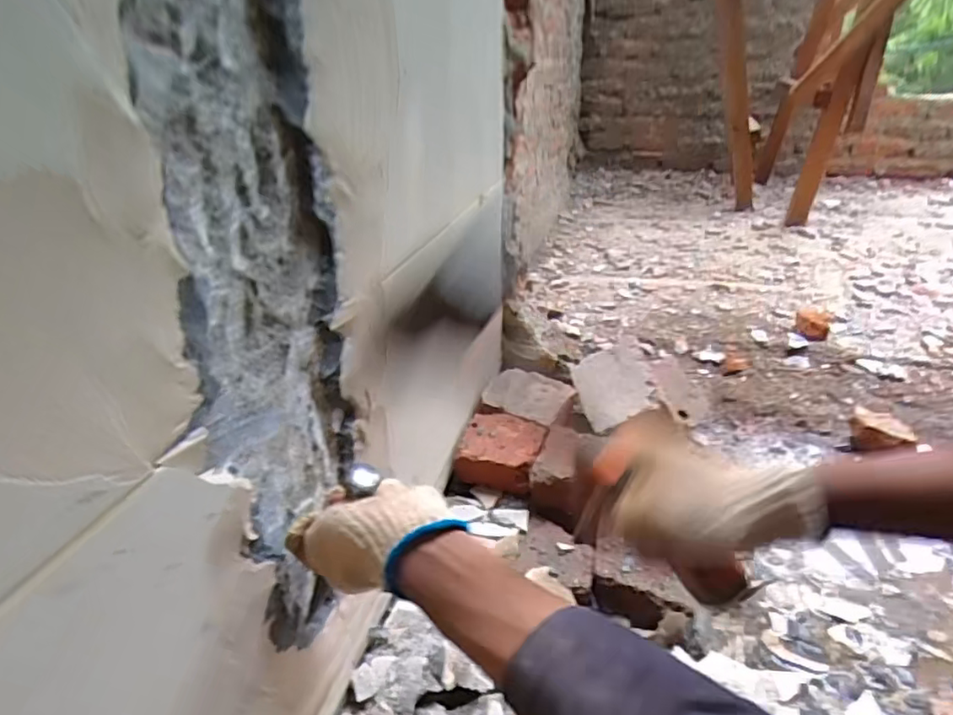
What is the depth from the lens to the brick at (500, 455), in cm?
79.0
